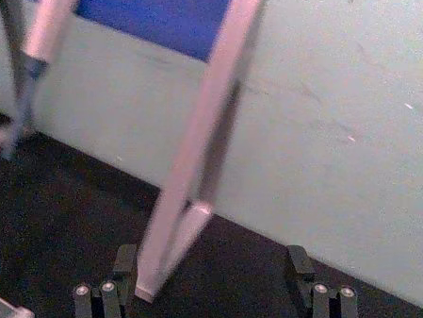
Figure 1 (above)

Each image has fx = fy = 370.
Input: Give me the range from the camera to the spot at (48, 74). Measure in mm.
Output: Depth: 498mm.
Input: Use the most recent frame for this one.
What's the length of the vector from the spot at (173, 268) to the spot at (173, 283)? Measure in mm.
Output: Around 17mm.
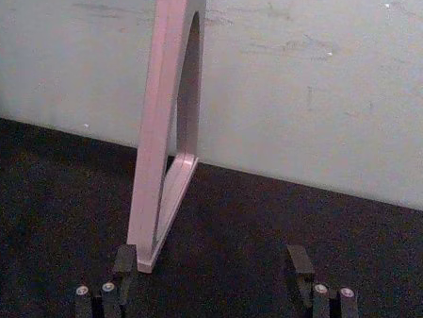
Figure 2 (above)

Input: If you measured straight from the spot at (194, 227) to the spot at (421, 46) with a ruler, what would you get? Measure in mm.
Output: Straight line: 271mm.
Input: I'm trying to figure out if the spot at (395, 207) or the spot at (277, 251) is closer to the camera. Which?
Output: The spot at (277, 251) is in front.
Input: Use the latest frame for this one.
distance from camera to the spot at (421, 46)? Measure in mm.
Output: It's 347mm away.
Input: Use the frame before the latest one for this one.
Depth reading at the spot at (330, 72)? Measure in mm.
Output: I'd estimate 387mm.
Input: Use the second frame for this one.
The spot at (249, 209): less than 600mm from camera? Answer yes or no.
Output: yes
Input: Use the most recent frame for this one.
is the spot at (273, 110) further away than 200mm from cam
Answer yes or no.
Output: yes
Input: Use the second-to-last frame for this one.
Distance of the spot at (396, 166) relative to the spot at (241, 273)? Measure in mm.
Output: It comes to 198mm.
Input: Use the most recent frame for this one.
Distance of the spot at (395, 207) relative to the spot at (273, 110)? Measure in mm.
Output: Best guess: 174mm.
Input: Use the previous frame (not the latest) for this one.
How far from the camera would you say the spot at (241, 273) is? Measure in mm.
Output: That's 393mm.
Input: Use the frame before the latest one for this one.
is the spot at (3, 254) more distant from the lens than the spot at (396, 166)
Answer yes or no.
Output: no
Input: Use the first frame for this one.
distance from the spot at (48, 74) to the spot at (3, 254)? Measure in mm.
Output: It comes to 269mm.
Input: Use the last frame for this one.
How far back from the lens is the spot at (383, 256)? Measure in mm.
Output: 356mm.
